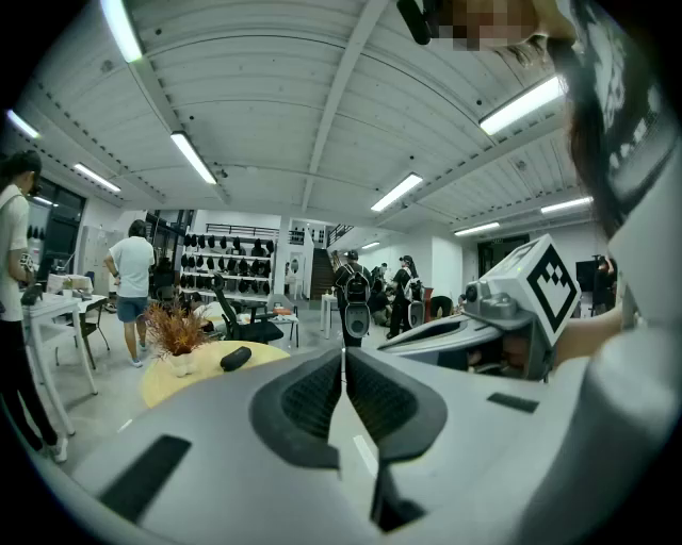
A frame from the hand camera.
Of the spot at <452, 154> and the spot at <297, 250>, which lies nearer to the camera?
spot at <452, 154>
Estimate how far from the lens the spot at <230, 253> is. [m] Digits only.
2.80
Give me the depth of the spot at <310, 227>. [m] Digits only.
4.71
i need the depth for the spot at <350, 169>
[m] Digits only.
2.32
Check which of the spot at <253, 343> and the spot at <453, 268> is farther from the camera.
spot at <453, 268>
